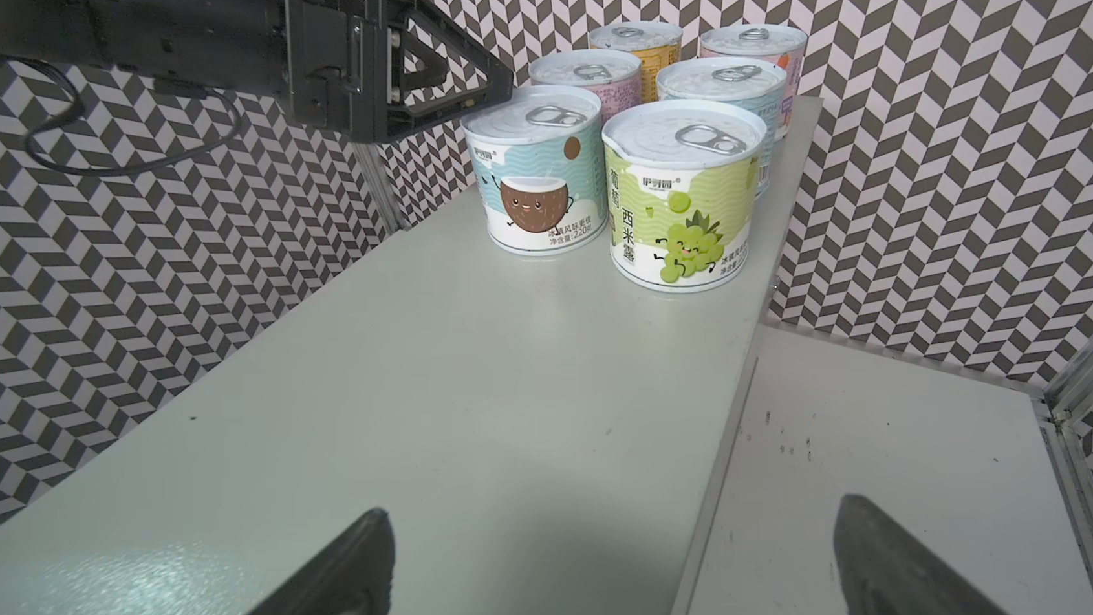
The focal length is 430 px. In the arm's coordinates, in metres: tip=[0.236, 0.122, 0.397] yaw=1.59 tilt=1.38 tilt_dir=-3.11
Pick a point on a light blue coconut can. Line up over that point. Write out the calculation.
Light blue coconut can: pixel (738, 81)
Where the gripper would land: (589, 599)
Offset right in the image ≈ 0.088 m
Offset up in the image ≈ 0.205 m
Image right, in the arm's axes = (cos(yaw), sin(yaw)) = (cos(1.59), sin(1.59)) = (-0.019, 1.000)
Image up, in the arm's axes = (-sin(yaw), cos(yaw)) = (-1.000, -0.019)
Move = offset right * image right + offset up * image up = 0.088 * (-0.019, 1.000) + 0.205 * (-1.000, -0.019) = (-0.207, 0.084) m
New position = tip + move = (0.236, 0.122) + (-0.207, 0.084) = (0.029, 0.206) m
Length of the move = sqrt((-0.207)^2 + 0.084^2) = 0.223 m
Lined up to begin with (within 0.02 m)? 0.223 >= 0.02, so no
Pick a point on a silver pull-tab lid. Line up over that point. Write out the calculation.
Silver pull-tab lid: pixel (700, 134)
Where the gripper would land: (589, 599)
Offset right in the image ≈ 0.054 m
Offset up in the image ≈ 0.142 m
Image right, in the arm's axes = (cos(yaw), sin(yaw)) = (cos(1.59), sin(1.59)) = (-0.019, 1.000)
Image up, in the arm's axes = (-sin(yaw), cos(yaw)) = (-1.000, -0.019)
Move = offset right * image right + offset up * image up = 0.054 * (-0.019, 1.000) + 0.142 * (-1.000, -0.019) = (-0.143, 0.051) m
New position = tip + move = (0.236, 0.122) + (-0.143, 0.051) = (0.093, 0.173) m
Length of the move = sqrt((-0.143)^2 + 0.051^2) = 0.152 m
Lined up to begin with (within 0.02 m)? 0.152 >= 0.02, so no
